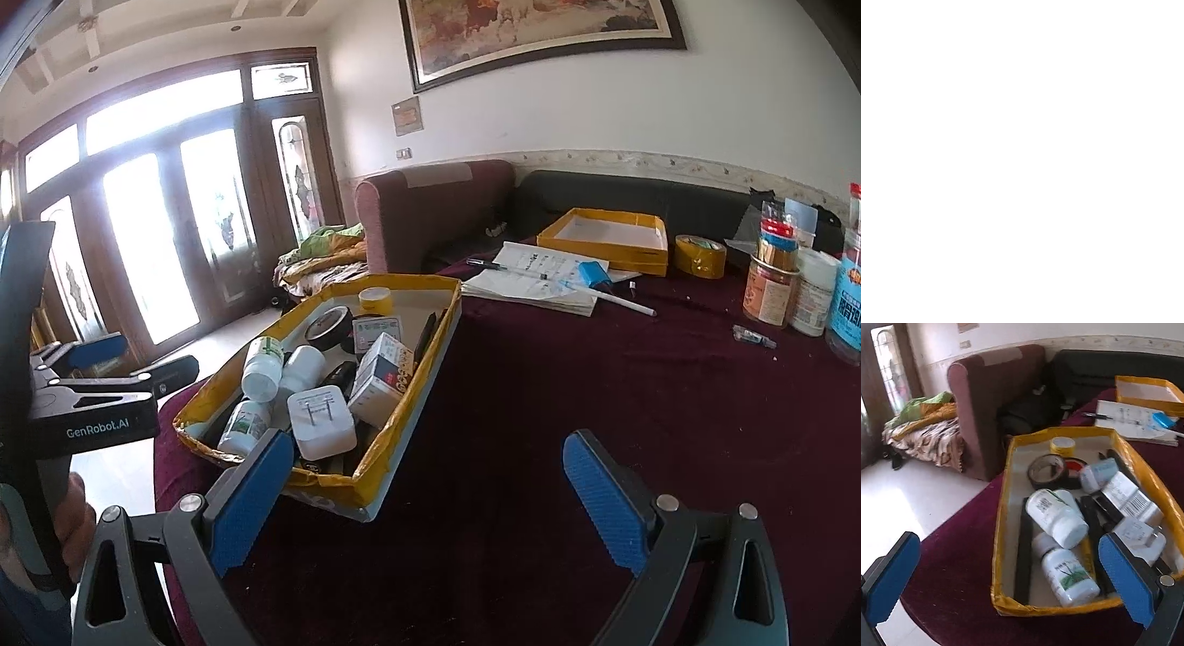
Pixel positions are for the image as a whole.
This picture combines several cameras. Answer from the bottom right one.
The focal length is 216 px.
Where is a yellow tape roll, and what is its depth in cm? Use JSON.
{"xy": [1062, 446], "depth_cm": 32.7}
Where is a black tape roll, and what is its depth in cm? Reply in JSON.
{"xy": [1046, 471], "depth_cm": 31.1}
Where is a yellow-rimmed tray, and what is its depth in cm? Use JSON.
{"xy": [1160, 484], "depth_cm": 21.0}
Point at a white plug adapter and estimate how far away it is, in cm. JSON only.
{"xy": [1140, 538], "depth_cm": 15.8}
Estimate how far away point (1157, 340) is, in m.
1.15
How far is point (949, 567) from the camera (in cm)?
21.3
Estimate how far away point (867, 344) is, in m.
2.07
